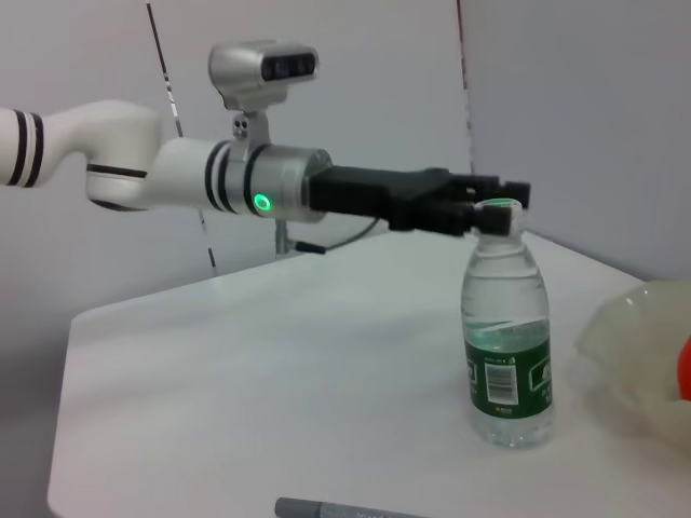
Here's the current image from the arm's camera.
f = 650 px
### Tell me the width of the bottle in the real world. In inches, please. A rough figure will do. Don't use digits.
two inches

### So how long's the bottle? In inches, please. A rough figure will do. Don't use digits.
seven inches

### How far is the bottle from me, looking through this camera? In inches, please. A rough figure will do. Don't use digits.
seventeen inches

